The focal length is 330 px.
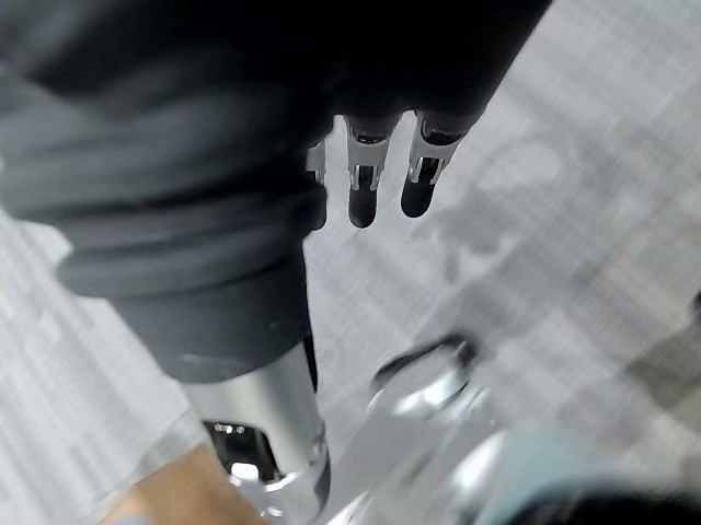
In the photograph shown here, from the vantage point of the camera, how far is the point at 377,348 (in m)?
0.566

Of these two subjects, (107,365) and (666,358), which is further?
(107,365)

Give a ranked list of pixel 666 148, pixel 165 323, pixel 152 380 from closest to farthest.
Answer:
pixel 165 323, pixel 666 148, pixel 152 380

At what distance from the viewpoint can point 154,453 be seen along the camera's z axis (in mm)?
756

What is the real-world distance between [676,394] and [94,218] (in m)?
0.643

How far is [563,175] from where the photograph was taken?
47.5 cm

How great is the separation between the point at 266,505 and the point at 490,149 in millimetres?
545

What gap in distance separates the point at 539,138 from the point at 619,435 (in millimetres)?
435

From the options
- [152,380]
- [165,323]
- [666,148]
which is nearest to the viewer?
[165,323]

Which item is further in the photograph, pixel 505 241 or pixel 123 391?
pixel 123 391

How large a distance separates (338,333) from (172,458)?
0.501 metres

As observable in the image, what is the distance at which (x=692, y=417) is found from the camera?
0.429 m

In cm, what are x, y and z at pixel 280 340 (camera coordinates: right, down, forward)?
(-1.2, 1.3, 6.7)

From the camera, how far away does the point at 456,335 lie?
525 mm

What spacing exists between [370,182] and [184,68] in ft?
0.370

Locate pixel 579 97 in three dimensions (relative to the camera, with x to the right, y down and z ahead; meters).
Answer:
(0.336, -0.248, 0.466)

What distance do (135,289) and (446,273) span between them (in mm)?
514

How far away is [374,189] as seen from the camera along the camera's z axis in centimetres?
15.5

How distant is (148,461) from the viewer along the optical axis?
76.6cm

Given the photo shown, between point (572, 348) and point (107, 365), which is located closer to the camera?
point (572, 348)

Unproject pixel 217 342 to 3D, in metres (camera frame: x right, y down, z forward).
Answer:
(-0.023, 0.013, 0.063)

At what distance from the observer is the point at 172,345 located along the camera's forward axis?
0.064 m

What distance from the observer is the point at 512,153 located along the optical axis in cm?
49.7
